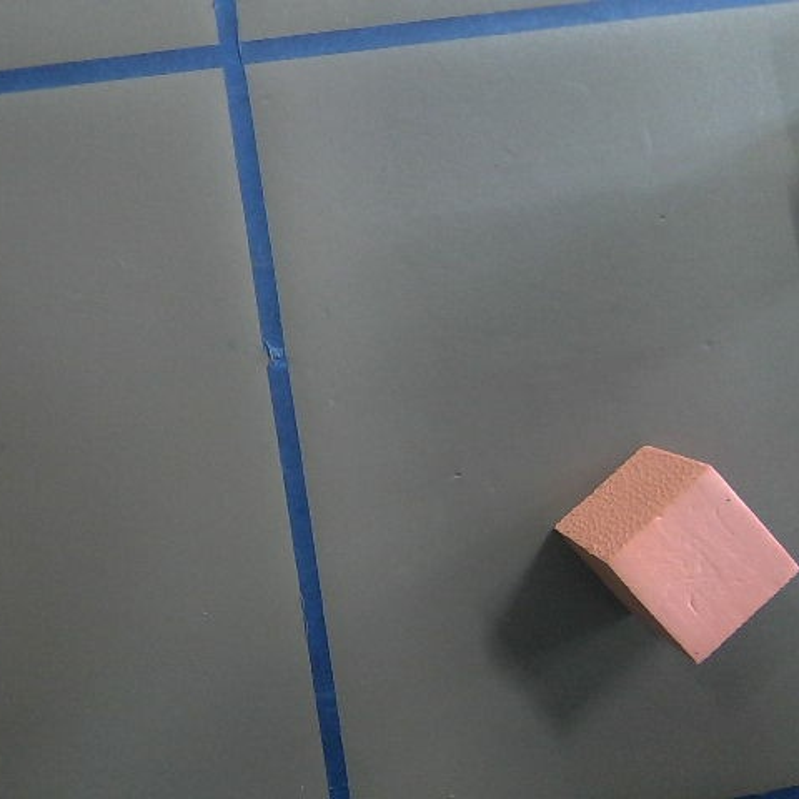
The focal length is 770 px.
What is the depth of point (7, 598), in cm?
35.2
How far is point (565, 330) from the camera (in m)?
0.363
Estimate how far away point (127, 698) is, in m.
0.360
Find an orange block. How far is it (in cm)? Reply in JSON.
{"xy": [679, 551], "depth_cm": 31.5}
